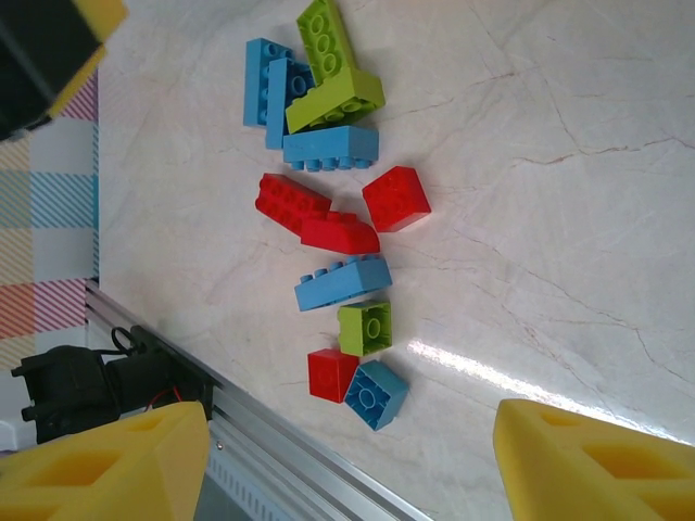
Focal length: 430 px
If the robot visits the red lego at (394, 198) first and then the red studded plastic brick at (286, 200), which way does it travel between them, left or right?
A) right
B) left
B)
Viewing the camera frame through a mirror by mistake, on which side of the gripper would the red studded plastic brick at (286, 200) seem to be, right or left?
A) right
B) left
A)
